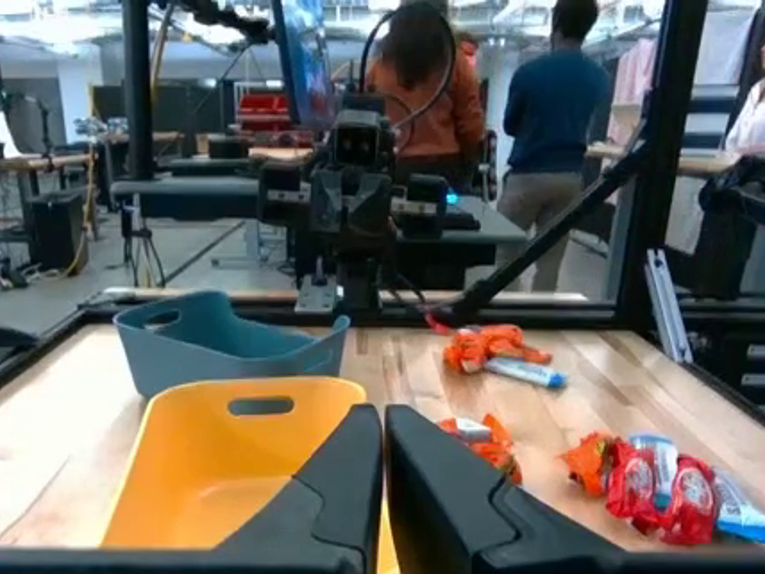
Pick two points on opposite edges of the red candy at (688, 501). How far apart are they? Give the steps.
Physical span ≈ 2.6 cm
Edges: (673, 498), (715, 507)
Span in the image = √((715 - 673)² + (507 - 498)²) = 43 px
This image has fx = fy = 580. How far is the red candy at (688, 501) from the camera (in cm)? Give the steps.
Distance = focal length · physical span / span in the image = 580 · 2.6 / 43 = 35.1 cm
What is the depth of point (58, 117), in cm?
475.8
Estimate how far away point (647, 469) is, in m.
0.409
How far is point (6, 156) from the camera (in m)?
4.209
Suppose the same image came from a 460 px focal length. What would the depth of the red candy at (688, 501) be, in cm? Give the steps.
Distance = focal length · physical span / span in the image = 460 · 2.6 / 43 = 27.8 cm
